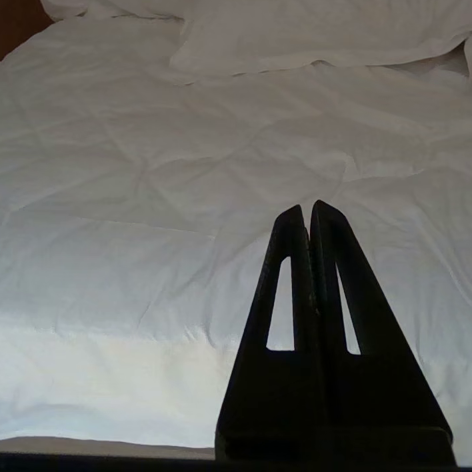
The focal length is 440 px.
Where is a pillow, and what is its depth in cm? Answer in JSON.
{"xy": [252, 31], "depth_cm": 91.3}
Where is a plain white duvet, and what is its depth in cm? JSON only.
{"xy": [59, 213], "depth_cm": 60.8}
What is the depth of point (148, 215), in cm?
60.1
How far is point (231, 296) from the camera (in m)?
0.506
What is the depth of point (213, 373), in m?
0.508
